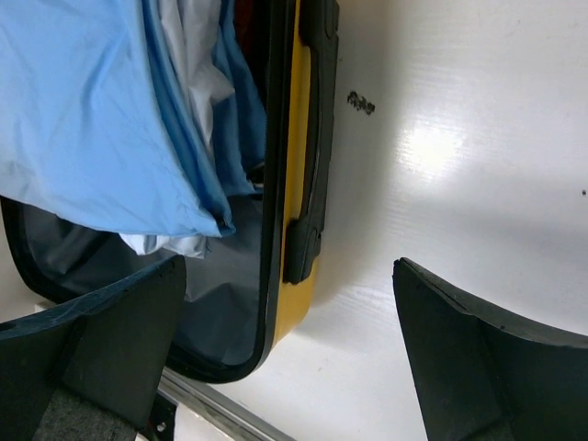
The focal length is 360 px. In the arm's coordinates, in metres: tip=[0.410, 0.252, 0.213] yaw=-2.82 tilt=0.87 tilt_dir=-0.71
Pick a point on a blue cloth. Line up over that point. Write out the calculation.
Blue cloth: pixel (88, 153)
Spot straight below the gripper: (412, 212)
Gap right in the picture ≈ -0.207 m
Gap up in the picture ≈ 0.048 m
Picture right, in the arm's axes = (cos(yaw), sin(yaw)) = (cos(-2.82), sin(-2.82)) = (-0.949, -0.316)
Picture up, in the arm's axes = (-sin(yaw), cos(yaw)) = (0.316, -0.949)
Move = gap right × picture right + gap up × picture up = -0.207 × (-0.949, -0.316) + 0.048 × (0.316, -0.949) = (0.212, 0.020) m
Target = tip + move = (0.410, 0.252) + (0.212, 0.020) = (0.622, 0.272) m
Length of the move = √(0.212² + 0.020²) = 0.213 m
Lined up before the move (within 0.02 m)? 0.213 ≥ 0.02, so no
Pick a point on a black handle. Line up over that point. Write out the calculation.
Black handle: pixel (319, 14)
Spot straight below the gripper: (412, 212)
Gap right in the picture ≈ -0.038 m
Gap up in the picture ≈ 0.134 m
Picture right, in the arm's axes = (cos(yaw), sin(yaw)) = (cos(-2.82), sin(-2.82)) = (-0.949, -0.316)
Picture up, in the arm's axes = (-sin(yaw), cos(yaw)) = (0.316, -0.949)
Move = gap right × picture right + gap up × picture up = -0.038 × (-0.949, -0.316) + 0.134 × (0.316, -0.949) = (0.078, -0.115) m
Target = tip + move = (0.410, 0.252) + (0.078, -0.115) = (0.488, 0.137) m
Length of the move = √(0.078² + (-0.115)²) = 0.139 m
Lined up before the move (within 0.02 m)? 0.139 ≥ 0.02, so no
